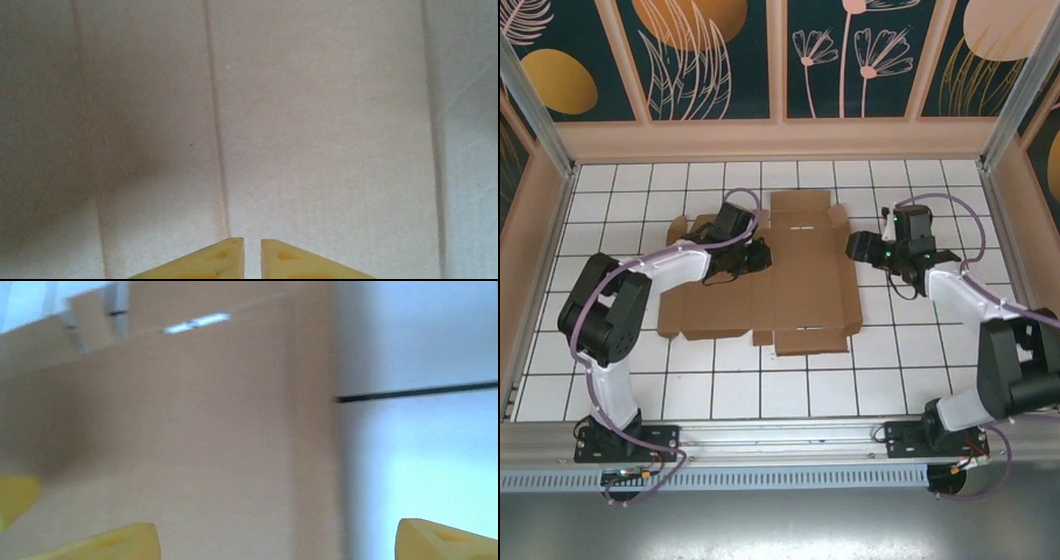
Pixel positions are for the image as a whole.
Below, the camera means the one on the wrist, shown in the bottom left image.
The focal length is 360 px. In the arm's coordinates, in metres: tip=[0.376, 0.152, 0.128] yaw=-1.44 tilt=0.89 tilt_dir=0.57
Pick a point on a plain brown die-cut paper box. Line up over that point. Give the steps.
Plain brown die-cut paper box: pixel (187, 449)
Where the gripper would land: (371, 531)
Gap right in the image ≈ -0.120 m
Gap up in the image ≈ 0.055 m
Image right, in the arm's axes = (cos(yaw), sin(yaw)) = (cos(-1.44), sin(-1.44)) = (0.130, -0.991)
Image up, in the arm's axes = (-sin(yaw), cos(yaw)) = (0.991, 0.130)
Move = gap right × image right + gap up × image up = -0.120 × (0.130, -0.991) + 0.055 × (0.991, 0.130) = (0.039, 0.126) m
Target = tip + move = (0.376, 0.152) + (0.039, 0.126) = (0.415, 0.278) m
Length of the move = √(0.039² + 0.126²) = 0.132 m
Lined up before the move (within 0.02 m)? 0.132 ≥ 0.02, so no
